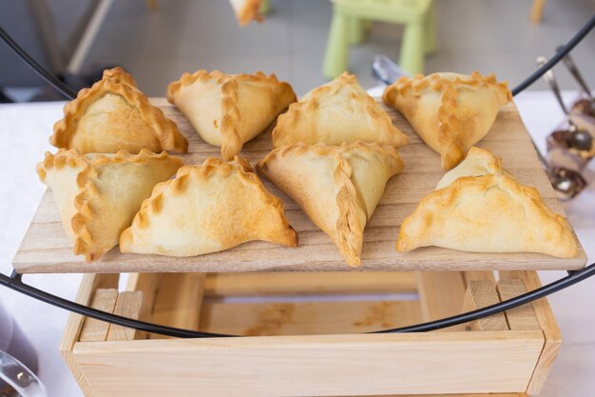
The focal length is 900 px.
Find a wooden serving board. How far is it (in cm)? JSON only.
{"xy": [312, 241], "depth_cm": 61.4}
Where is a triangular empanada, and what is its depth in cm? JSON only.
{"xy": [486, 214], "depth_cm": 58.9}
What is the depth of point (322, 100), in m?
0.665
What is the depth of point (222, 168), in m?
0.601
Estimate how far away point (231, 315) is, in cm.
75.1
